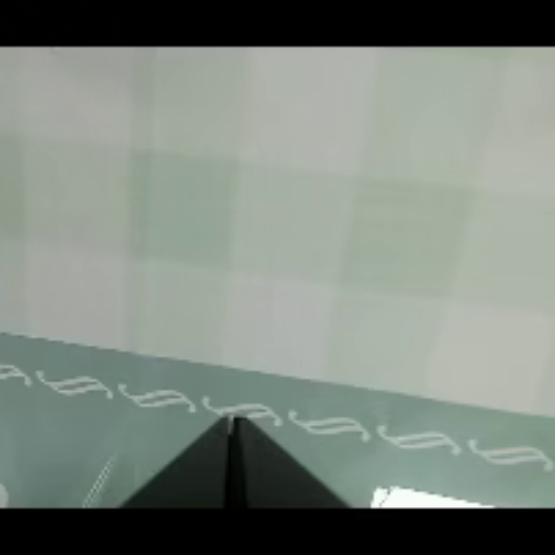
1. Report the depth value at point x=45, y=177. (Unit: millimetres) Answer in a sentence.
Looking through the camera, point x=45, y=177 is about 243 millimetres away.
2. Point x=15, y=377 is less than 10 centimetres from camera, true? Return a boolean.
False
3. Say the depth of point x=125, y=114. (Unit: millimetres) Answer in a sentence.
Looking through the camera, point x=125, y=114 is about 234 millimetres away.
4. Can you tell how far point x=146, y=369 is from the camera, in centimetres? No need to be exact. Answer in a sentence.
The estimated depth of point x=146, y=369 from the camera is 27 centimetres.
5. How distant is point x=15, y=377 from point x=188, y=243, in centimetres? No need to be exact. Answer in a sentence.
Going straight from point x=188, y=243 to point x=15, y=377 covers 10 centimetres.
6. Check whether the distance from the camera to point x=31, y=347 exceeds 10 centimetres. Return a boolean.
True
